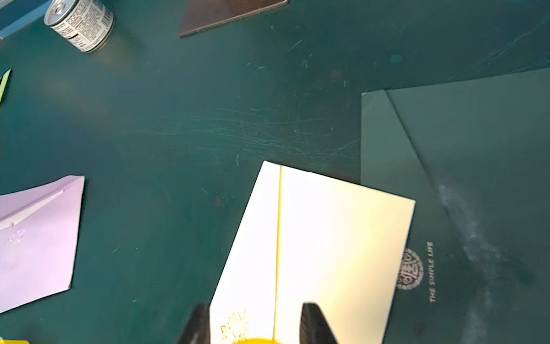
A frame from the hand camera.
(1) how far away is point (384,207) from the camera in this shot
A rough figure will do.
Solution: The image puts point (384,207) at a depth of 22 cm.
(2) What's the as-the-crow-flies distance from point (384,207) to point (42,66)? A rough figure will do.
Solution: The straight-line distance between point (384,207) and point (42,66) is 59 cm.
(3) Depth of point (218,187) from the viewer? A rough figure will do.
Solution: Along the camera's viewing axis, point (218,187) is 28 cm out.
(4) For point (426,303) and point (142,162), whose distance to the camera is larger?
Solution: Between point (426,303) and point (142,162), the object deeper in the scene is point (142,162).
